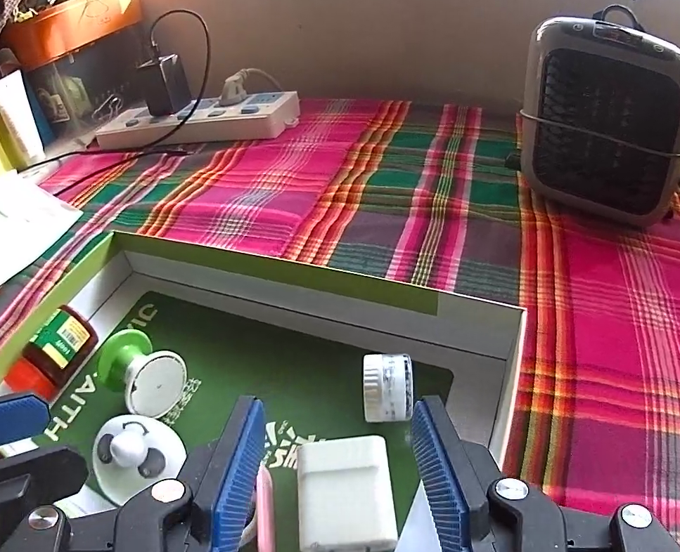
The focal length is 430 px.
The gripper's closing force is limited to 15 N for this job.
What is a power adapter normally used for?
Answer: It converts mains electricity into a lower voltage to run or charge a device.
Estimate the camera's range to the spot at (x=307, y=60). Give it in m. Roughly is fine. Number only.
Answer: 0.51
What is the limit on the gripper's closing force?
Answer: 15 N
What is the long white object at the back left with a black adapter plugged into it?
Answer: A power strip
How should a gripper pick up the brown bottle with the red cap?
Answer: Grip it gently around its body, firmly enough that it doesn't slip but without crushing it.
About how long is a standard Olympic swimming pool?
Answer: An Olympic swimming pool is 50 metres long.
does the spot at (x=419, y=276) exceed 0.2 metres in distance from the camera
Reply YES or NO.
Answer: YES
